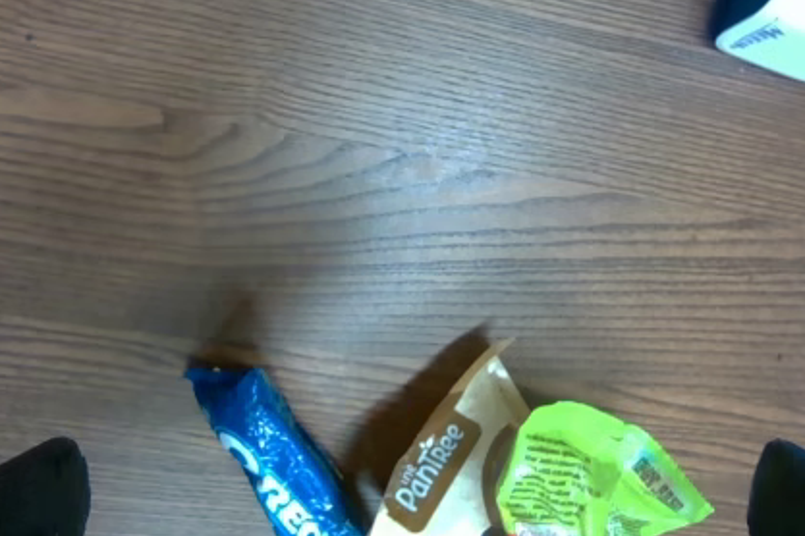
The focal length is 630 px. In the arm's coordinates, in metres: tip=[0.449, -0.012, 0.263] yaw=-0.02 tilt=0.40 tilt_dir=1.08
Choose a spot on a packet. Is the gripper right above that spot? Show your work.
Packet: pixel (288, 471)
Spot straight below the gripper: (317, 265)
Offset right in the picture: about -0.017 m
Offset up in the picture: about -0.103 m
Picture right, in the arm's axes = (cos(yaw), sin(yaw)) = (cos(-0.02), sin(-0.02)) = (1.000, -0.020)
Picture up, in the arm's axes = (-sin(yaw), cos(yaw)) = (0.020, 1.000)
Move = offset right * picture right + offset up * picture up = -0.017 * (1.000, -0.020) + (-0.103) * (0.020, 1.000) = (-0.019, -0.103) m
Target = tip + move = (0.449, -0.012) + (-0.019, -0.103) = (0.430, -0.115) m
Distance to move = sqrt((-0.019)^2 + (-0.103)^2) = 0.105 m
Lined up (within 0.02 m)? 0.105 >= 0.02, so no
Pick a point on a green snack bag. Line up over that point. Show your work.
Green snack bag: pixel (597, 492)
Spot straight below the gripper: (317, 265)
Offset right in the picture: about 0.134 m
Offset up in the picture: about -0.105 m
Picture right, in the arm's axes = (cos(yaw), sin(yaw)) = (cos(-0.02), sin(-0.02)) = (1.000, -0.020)
Picture up, in the arm's axes = (-sin(yaw), cos(yaw)) = (0.020, 1.000)
Move = offset right * picture right + offset up * picture up = 0.134 * (1.000, -0.020) + (-0.105) * (0.020, 1.000) = (0.132, -0.108) m
Target = tip + move = (0.449, -0.012) + (0.132, -0.108) = (0.581, -0.120) m
Distance to move = sqrt(0.132^2 + (-0.108)^2) = 0.171 m
Lined up before moving (within 0.02 m)? 0.171 >= 0.02, so no
